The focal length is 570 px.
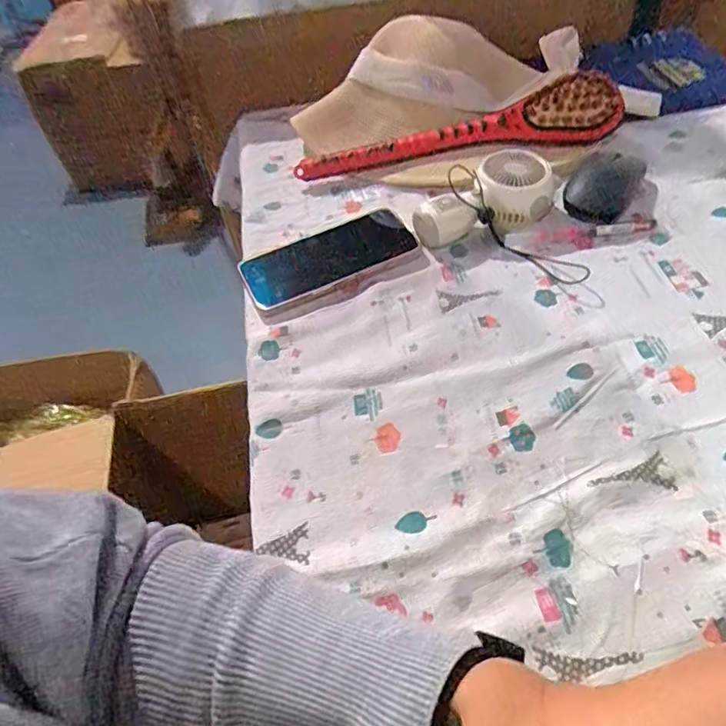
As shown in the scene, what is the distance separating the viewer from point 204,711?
257 mm

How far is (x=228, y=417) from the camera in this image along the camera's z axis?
0.91 metres

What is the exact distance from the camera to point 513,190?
50.5 cm

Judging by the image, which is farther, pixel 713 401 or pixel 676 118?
pixel 676 118

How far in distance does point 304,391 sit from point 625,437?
0.732ft

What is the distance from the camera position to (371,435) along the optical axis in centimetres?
39.0

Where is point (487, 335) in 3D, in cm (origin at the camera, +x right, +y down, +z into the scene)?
(9.7, -2.1, 44.2)

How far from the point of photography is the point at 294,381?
1.402ft

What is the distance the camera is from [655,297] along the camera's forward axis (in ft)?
1.47

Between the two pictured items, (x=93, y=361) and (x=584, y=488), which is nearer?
(x=584, y=488)

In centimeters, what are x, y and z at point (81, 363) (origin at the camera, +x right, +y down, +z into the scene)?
(-59.1, 0.1, 119.1)

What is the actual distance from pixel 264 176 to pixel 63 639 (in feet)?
1.66

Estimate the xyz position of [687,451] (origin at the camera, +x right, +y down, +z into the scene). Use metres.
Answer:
(0.207, 0.056, 0.360)

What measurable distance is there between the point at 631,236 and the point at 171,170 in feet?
4.32

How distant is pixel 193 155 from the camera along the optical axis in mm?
1223

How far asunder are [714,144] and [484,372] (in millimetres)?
393

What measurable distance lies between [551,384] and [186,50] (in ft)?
2.09

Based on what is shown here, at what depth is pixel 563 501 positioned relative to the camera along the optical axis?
34.5cm

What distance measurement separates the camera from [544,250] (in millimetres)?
495

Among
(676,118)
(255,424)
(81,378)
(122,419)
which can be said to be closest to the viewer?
(255,424)

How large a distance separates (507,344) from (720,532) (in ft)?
0.60

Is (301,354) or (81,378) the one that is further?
(81,378)

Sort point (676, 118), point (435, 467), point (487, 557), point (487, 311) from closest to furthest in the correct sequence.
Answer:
point (487, 557) < point (435, 467) < point (487, 311) < point (676, 118)
